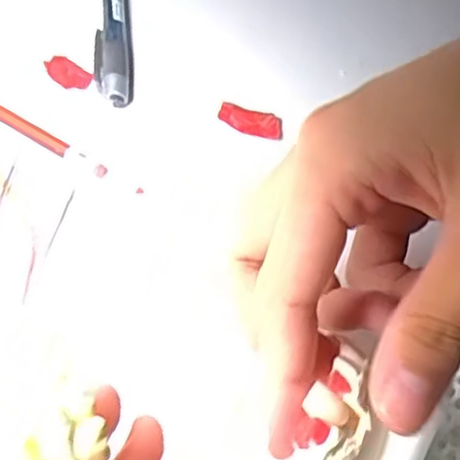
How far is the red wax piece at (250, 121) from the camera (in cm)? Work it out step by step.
Edges: (217, 114), (282, 131)
Real size ≈ 3.0 cm
Apparent size = √((282 - 217)² + (131 - 114)²) = 67 px
Focal length ≈ 680 px
Distance = focal length × real size / apparent size = 680 × 3.0 / 67 = 30.4 cm
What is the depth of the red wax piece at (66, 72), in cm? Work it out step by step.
Edges: (46, 60), (87, 88)
Real size ≈ 2.3 cm
Apparent size = √((87 - 46)² + (88 - 60)²) = 50 px
Distance = focal length × real size / apparent size = 680 × 2.3 / 50 = 31.3 cm
